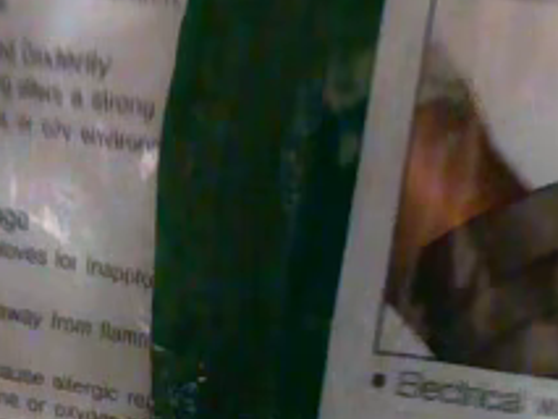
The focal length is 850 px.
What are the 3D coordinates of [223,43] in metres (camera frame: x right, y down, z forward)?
(-0.005, -0.018, 0.096)

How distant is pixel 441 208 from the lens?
0.300 ft

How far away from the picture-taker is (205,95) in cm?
9.7

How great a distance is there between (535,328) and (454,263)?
0.038 feet

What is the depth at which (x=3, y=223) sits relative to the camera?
10.6 centimetres

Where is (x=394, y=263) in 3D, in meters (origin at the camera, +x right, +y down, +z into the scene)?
(0.013, 0.006, 0.093)

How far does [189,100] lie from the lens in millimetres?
98

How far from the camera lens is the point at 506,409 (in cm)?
9.1

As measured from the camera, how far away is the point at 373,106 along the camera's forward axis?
92 millimetres

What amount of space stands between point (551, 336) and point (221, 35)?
0.160 ft

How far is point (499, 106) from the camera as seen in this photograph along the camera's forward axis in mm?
89

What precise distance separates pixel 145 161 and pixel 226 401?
29mm

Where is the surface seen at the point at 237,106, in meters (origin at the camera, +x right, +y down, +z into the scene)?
(-0.004, -0.011, 0.096)

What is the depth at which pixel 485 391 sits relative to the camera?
9.2 cm

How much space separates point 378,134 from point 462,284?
19mm

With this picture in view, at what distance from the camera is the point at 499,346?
9.1 cm

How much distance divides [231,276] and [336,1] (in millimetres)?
32

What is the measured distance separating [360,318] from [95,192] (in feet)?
0.110
